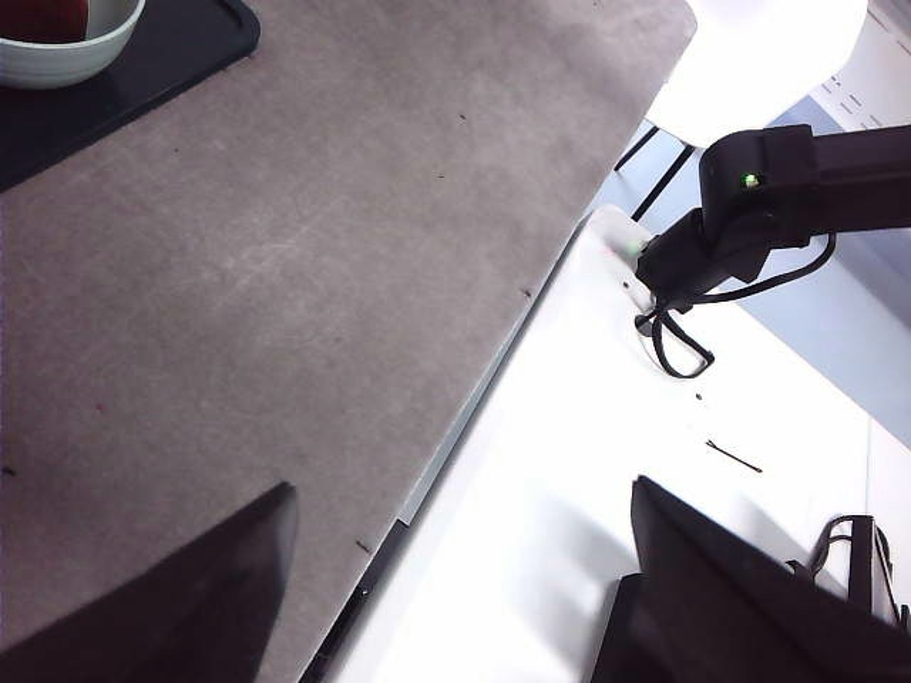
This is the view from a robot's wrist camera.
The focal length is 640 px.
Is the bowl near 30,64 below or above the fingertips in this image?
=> In the image, the bowl near 30,64 is above the fingertips.
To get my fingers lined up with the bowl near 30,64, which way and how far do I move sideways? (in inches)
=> Something like 8.1 in left.
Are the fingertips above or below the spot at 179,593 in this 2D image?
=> The fingertips appear above the spot at 179,593 in the 2D image.
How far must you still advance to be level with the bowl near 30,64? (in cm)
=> Approx. 22.5 cm.
